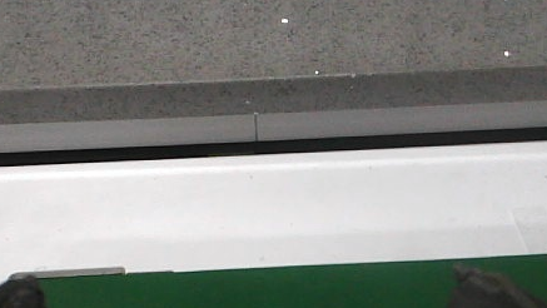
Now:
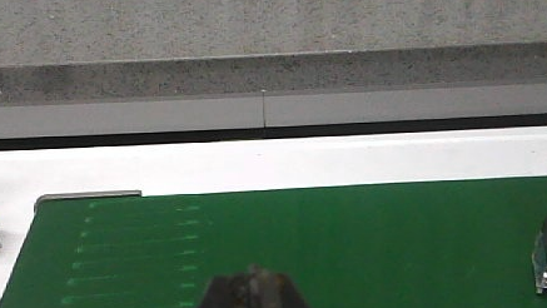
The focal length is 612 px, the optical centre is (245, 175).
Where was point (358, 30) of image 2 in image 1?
[363, 42]
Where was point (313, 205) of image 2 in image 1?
[310, 293]
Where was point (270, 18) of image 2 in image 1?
[264, 20]
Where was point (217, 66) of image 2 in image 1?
[203, 91]
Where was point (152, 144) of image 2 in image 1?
[134, 160]
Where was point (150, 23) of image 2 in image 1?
[127, 25]
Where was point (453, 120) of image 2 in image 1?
[462, 135]
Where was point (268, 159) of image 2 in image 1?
[260, 185]
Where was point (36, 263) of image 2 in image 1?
out of view
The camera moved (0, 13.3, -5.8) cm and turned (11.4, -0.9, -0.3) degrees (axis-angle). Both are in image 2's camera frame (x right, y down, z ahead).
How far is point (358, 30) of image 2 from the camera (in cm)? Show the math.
Match in image 1: (363, 42)
Lens distortion: small
Corrected for the turn = (363, 42) rotated by (-11.4, 0.9, 0.3) degrees = (371, 166)
Disparity in y = 166 - 30 = 136 px
Pixels from centre = 166 - 175 = -9 px
Depth = (focal length * move down - pixels from centre * move ahead) / disparity = (612 * 13.3 - (-9) * (-5.8)) / 136 = (8139.6 - 52.2) / 136 = 8087.4 / 136 = 59.5 cm
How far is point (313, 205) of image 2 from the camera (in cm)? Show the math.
Match in image 1: (310, 293)
Lens distortion: small
Corrected for the turn = (310, 293) rotated by (-11.4, 0.9, 0.3) degrees = (323, 427)
Disparity in y = 427 - 205 = 222 px
Pixels from centre = 427 - 175 = 252 px
Depth = (focal length * move down - pixels from centre * move ahead) / disparity = (612 * 13.3 - 252 * (-5.8)) / 222 = (8139.6 - (-1461.6)) / 222 = 9601.2 / 222 = 43.2 cm
